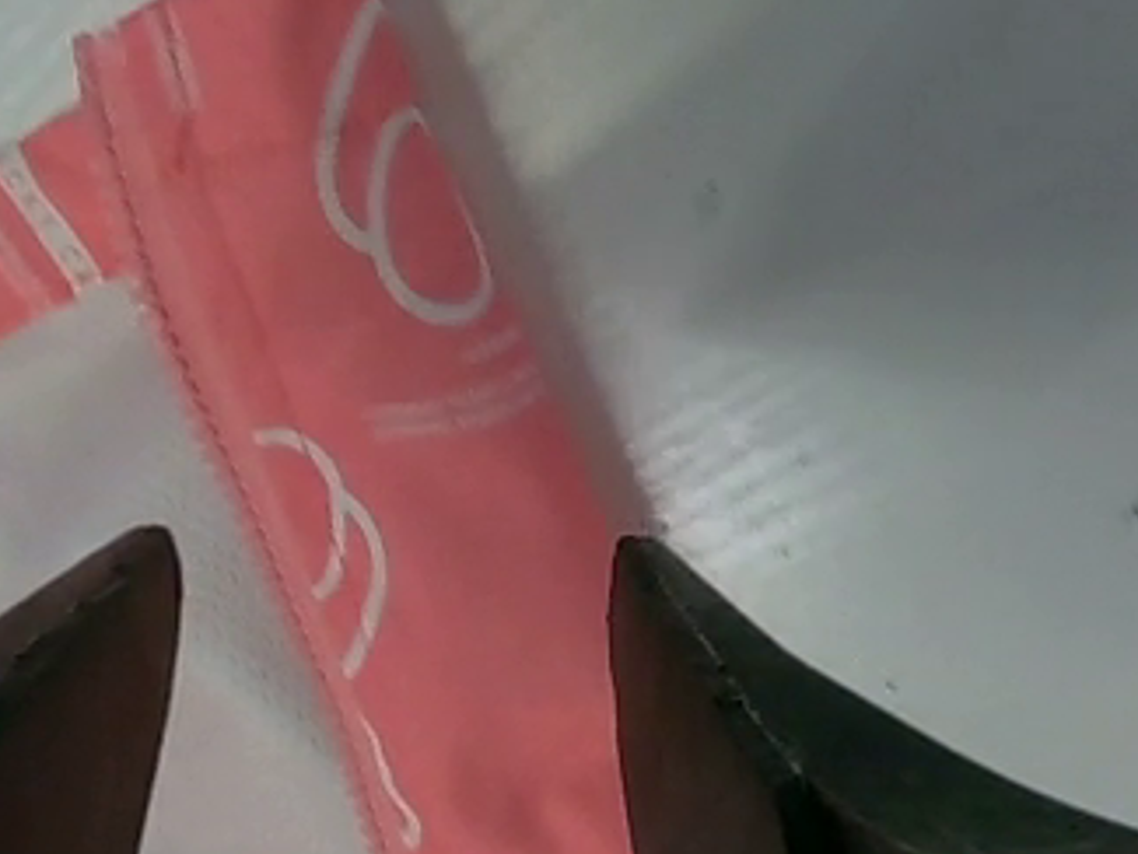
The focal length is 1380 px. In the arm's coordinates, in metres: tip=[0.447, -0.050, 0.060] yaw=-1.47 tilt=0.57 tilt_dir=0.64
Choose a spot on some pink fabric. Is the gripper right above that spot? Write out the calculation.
Pink fabric: pixel (250, 166)
Where the gripper would land: (456, 478)
Error right in the picture ~ -0.023 m
Error up in the picture ~ 0.038 m
Picture right, in the arm's axes = (cos(yaw), sin(yaw)) = (cos(-1.47), sin(-1.47)) = (0.101, -0.995)
Picture up, in the arm's axes = (-sin(yaw), cos(yaw)) = (0.995, 0.101)
Move = error right * picture right + error up * picture up = -0.023 * (0.101, -0.995) + 0.038 * (0.995, 0.101) = (0.035, 0.027) m
Goal = tip + move = (0.447, -0.050) + (0.035, 0.027) = (0.482, -0.023) m
Distance to move = sqrt(0.035**2 + 0.027**2) = 0.044 m
Lined up (within 0.02 m)? 0.044 >= 0.02, so no
